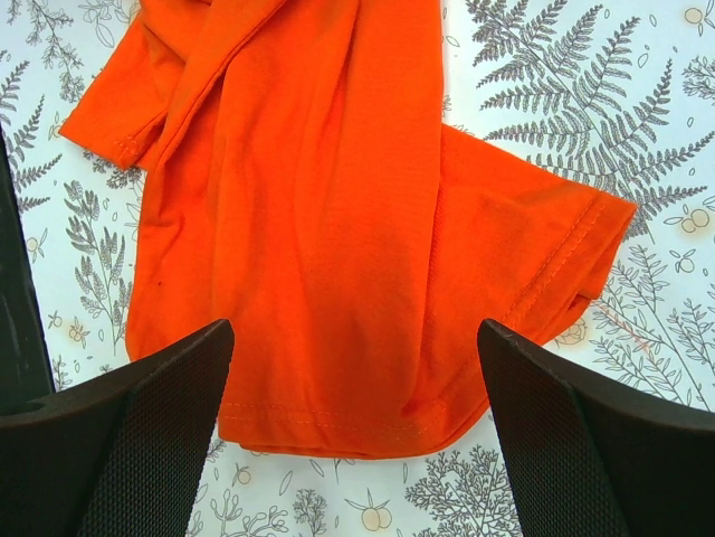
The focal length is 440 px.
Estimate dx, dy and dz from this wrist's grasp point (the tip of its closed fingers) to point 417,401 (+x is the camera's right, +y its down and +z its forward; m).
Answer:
(0.030, 0.043, 0.065)

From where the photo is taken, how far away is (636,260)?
0.214 metres

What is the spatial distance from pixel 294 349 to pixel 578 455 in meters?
0.162

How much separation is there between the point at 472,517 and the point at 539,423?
14.2 centimetres

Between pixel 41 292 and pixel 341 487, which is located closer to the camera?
pixel 341 487

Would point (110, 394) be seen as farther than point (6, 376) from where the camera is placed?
No

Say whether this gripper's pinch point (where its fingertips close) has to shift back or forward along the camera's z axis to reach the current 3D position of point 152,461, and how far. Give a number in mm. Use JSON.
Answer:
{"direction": "back", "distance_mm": 57}

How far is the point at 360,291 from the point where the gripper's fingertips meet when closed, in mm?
67

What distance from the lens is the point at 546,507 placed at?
0.095 metres

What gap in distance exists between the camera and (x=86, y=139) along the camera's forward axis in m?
0.251

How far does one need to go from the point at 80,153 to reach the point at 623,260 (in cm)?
31.5

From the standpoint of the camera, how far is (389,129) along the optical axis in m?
0.217

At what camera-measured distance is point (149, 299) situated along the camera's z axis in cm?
24.3

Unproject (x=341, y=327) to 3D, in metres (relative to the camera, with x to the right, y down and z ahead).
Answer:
(-0.008, 0.027, 0.219)

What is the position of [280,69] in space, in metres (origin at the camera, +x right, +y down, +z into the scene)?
(-0.040, -0.105, 0.225)

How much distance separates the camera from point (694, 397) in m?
0.203

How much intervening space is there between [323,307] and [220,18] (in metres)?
0.155

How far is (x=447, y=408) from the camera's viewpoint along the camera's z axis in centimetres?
21.3

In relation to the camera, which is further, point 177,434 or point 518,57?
point 518,57

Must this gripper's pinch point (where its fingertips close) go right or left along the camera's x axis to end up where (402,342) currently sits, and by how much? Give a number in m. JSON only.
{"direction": "right", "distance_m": 0.023}

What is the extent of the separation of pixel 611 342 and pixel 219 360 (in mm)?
183

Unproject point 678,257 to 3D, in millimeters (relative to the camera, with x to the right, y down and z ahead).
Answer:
(156, -8, 211)

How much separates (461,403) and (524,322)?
49 millimetres

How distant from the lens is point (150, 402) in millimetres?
92

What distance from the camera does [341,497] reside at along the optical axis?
222 millimetres

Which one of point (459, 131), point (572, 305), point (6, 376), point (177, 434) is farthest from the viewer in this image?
point (6, 376)

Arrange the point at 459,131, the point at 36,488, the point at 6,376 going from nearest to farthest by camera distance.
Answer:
the point at 36,488 < the point at 459,131 < the point at 6,376
